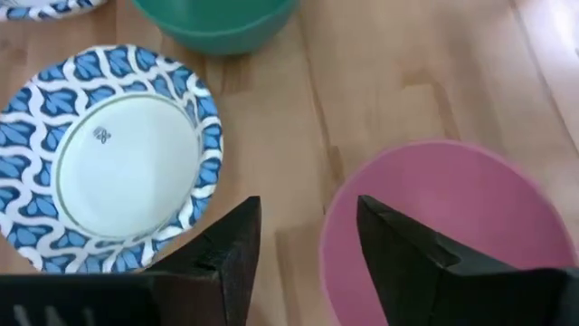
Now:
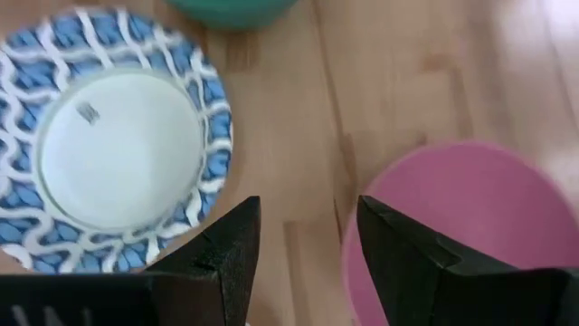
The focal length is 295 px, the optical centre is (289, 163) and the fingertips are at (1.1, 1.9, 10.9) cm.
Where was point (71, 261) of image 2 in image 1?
[76, 263]
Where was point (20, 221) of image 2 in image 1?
[36, 228]
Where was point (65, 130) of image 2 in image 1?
[81, 150]
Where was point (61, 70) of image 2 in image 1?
[80, 97]
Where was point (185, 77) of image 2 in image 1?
[183, 98]
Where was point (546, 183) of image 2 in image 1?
[524, 181]
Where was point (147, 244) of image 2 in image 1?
[143, 246]
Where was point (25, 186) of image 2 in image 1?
[44, 198]
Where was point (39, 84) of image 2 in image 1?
[62, 110]
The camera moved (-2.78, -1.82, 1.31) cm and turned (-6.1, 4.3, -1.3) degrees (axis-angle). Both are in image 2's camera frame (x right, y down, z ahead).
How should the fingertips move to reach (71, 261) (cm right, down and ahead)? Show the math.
In image 1: (76, 263)
Lens distortion: small
With the camera's turn undone = (76, 263) rotated by (6.1, -4.3, 1.3) degrees = (46, 229)
Shift in y = 229 − 261 = -32 px
Pixels from centre = 229 − 163 = 66 px
Depth = (focal length × move down − pixels from centre × move ahead) / shift = (295 × (-1.82) − 66 × 1.31) / (-32) = (-536.9 − 86.46) / (-32) = -623.36 / (-32) = 19.5 cm
Right of the camera ≈ -14.6 cm
Down from the camera ≈ 6.5 cm
From the fingertips = (right, down, depth) − fingertips = (-14.6, 6.5, 19.5) − (1.1, 1.9, 10.9) = (-15.7, 4.6, 8.6) cm
Would the fingertips close on that exact spot? no
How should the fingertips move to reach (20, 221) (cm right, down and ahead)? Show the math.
In image 1: (36, 228)
Lens distortion: small
With the camera's turn undone = (36, 228) rotated by (6.1, -4.3, 1.3) degrees = (-1, 193)
Shift in y = 193 − 221 = -28 px
Pixels from centre = 193 − 163 = 30 px
Depth = (focal length × move down − pixels from centre × move ahead) / shift = (295 × (-1.82) − 30 × 1.31) / (-28) = (-536.9 − 39.3) / (-28) = -576.2 / (-28) = 20.6 cm
Right of the camera ≈ -19.0 cm
Down from the camera ≈ 4.1 cm
From the fingertips = (right, down, depth) − fingertips = (-19.0, 4.1, 20.6) − (1.1, 1.9, 10.9) = (-20.1, 2.2, 9.7) cm
Would the fingertips close on that exact spot? no
